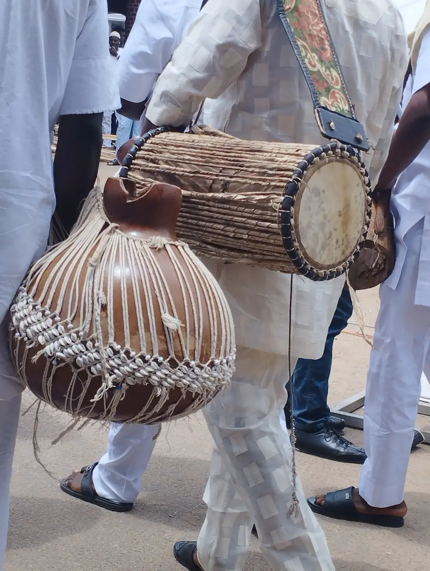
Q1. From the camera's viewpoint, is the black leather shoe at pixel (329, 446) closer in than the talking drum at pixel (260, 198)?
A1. no

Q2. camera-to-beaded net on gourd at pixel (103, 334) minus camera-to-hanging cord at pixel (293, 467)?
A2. roughly -0.42 metres

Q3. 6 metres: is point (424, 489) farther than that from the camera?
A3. no

